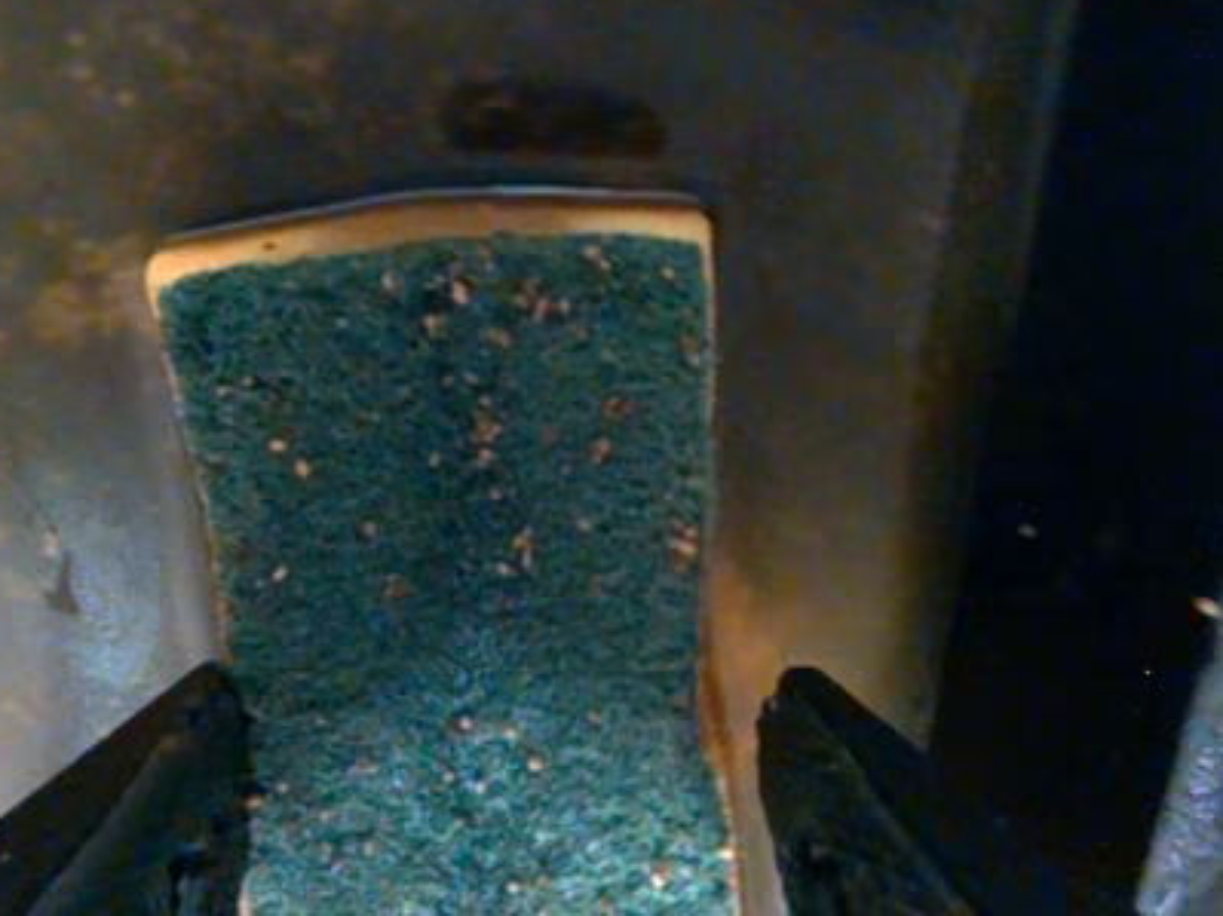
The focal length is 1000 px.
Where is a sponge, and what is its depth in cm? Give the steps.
Position in the image: (439, 549)
Opposite edges: (225, 592), (697, 570)
Size in the image = √((697 − 225)² + (592 − 570)²) = 473 px
True size ≈ 4.2 cm
Distance = focal length × true size / size in the image = 1000 × 4.2 / 473 = 8.9 cm
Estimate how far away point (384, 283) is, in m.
0.084
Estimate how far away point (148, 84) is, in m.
0.108
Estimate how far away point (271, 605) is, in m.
0.087
